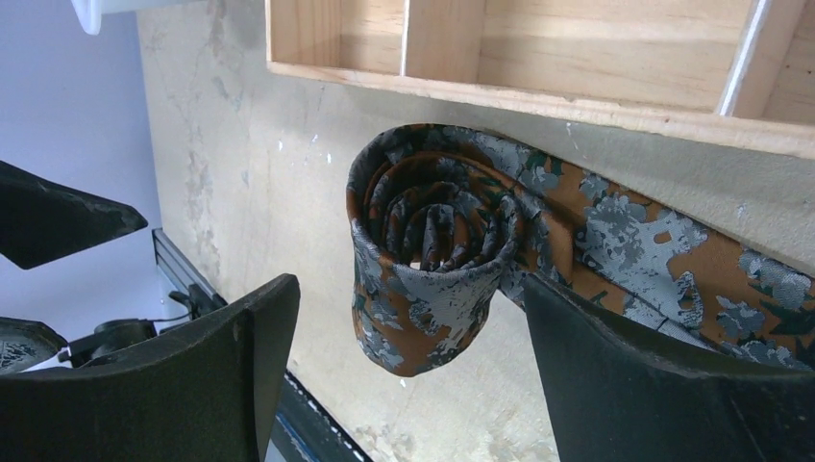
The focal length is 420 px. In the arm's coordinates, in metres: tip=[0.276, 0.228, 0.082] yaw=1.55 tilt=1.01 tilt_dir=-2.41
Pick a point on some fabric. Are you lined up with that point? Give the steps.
Fabric: pixel (474, 209)
Where the gripper would land if lowered straight down: (410, 280)
Offset right in the image ≈ -0.014 m, ignoring height (the point only appears right of the landing spot because of the viewpoint)
Offset up in the image ≈ 0.018 m
Image right, in the arm's axes = (cos(yaw), sin(yaw)) = (cos(1.55), sin(1.55)) = (0.021, 1.000)
Image up, in the arm's axes = (-sin(yaw), cos(yaw)) = (-1.000, 0.021)
Move = offset right × image right + offset up × image up = -0.014 × (0.021, 1.000) + 0.018 × (-1.000, 0.021) = (-0.018, -0.014) m
Goal = tip + move = (0.276, 0.228) + (-0.018, -0.014) = (0.258, 0.214) m
Distance to move = √((-0.018)² + (-0.014)²) = 0.023 m
Lined up (within 0.02 m)? 0.023 ≥ 0.02, so no
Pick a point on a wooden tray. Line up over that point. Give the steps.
Wooden tray: pixel (688, 69)
Where the gripper would land if lowered straight down: (410, 280)
Offset right in the image ≈ 0.061 m
Offset up in the image ≈ 0.071 m
Image right, in the arm's axes = (cos(yaw), sin(yaw)) = (cos(1.55), sin(1.55)) = (0.021, 1.000)
Image up, in the arm's axes = (-sin(yaw), cos(yaw)) = (-1.000, 0.021)
Move = offset right × image right + offset up × image up = 0.061 × (0.021, 1.000) + 0.071 × (-1.000, 0.021) = (-0.070, 0.062) m
Goal = tip + move = (0.276, 0.228) + (-0.070, 0.062) = (0.206, 0.290) m
Distance to move = √((-0.070)² + 0.062²) = 0.094 m
Lined up to begin with (within 0.02 m)? 0.094 ≥ 0.02, so no
